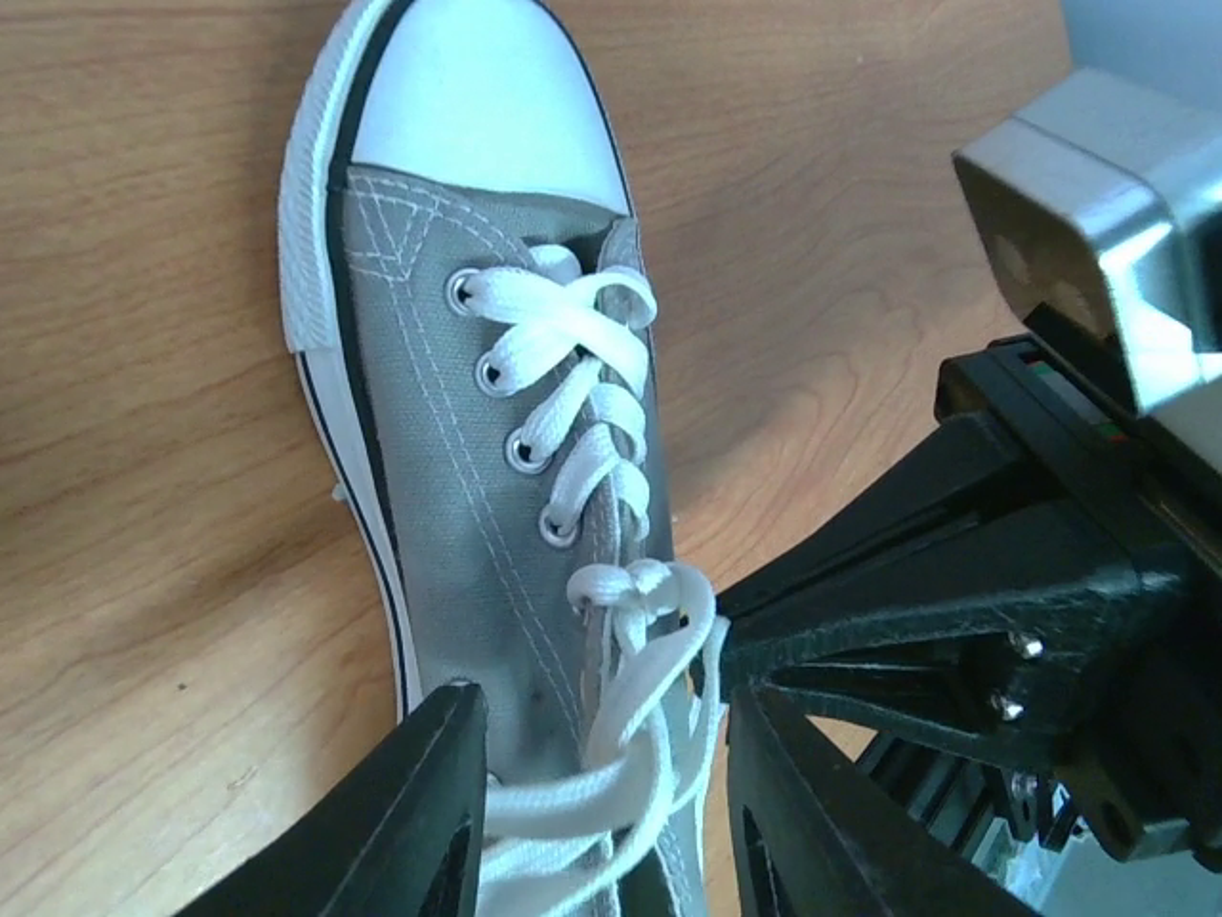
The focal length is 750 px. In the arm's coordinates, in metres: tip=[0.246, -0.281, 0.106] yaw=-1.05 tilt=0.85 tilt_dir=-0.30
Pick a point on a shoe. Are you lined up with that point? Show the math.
Shoe: at (468, 297)
Spot straight below the gripper: (609, 731)
Gap right in the image ~ 0.006 m (measured parallel to the ground, though from here the point appears left of the landing spot)
Gap up in the image ~ 0.070 m
Image right, in the arm's axes = (cos(yaw), sin(yaw)) = (cos(-1.05), sin(-1.05)) = (0.498, -0.867)
Image up, in the arm's axes = (-sin(yaw), cos(yaw)) = (0.867, 0.498)
Move = gap right * image right + gap up * image up = 0.006 * (0.498, -0.867) + 0.070 * (0.867, 0.498) = (0.064, 0.030) m
Goal = tip + move = (0.246, -0.281) + (0.064, 0.030) = (0.310, -0.251) m
Length of the move = sqrt(0.064**2 + 0.030**2) = 0.071 m
Lined up (within 0.02 m)? 0.071 >= 0.02, so no
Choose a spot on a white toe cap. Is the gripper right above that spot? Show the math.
White toe cap: at (482, 100)
Spot straight below the gripper: (609, 731)
Gap right in the image ~ 0.008 m (measured parallel to the ground, though from here the point appears left of the landing spot)
Gap up in the image ~ 0.112 m
Image right, in the arm's axes = (cos(yaw), sin(yaw)) = (cos(-1.05), sin(-1.05)) = (0.498, -0.867)
Image up, in the arm's axes = (-sin(yaw), cos(yaw)) = (0.867, 0.498)
Move = gap right * image right + gap up * image up = 0.008 * (0.498, -0.867) + 0.112 * (0.867, 0.498) = (0.101, 0.049) m
Goal = tip + move = (0.246, -0.281) + (0.101, 0.049) = (0.347, -0.232) m
Length of the move = sqrt(0.101**2 + 0.049**2) = 0.112 m
Lined up (within 0.02 m)? 0.112 >= 0.02, so no
